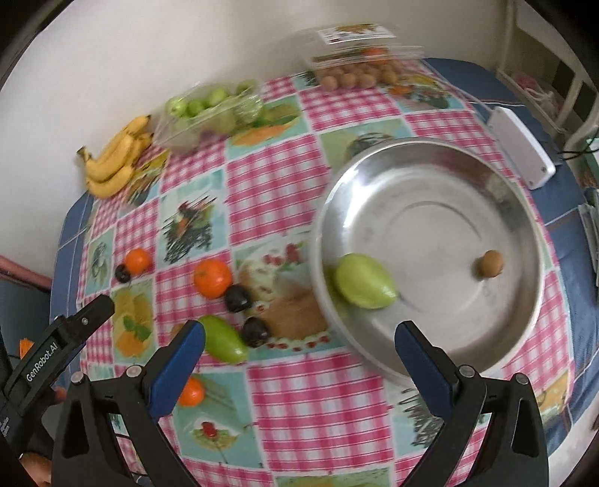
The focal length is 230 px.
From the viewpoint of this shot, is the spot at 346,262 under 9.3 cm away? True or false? False
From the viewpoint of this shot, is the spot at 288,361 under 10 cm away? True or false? False
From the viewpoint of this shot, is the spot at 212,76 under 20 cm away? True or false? False
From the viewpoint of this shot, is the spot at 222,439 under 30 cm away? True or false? True
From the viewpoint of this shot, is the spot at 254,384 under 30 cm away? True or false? True
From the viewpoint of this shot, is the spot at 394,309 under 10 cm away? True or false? False
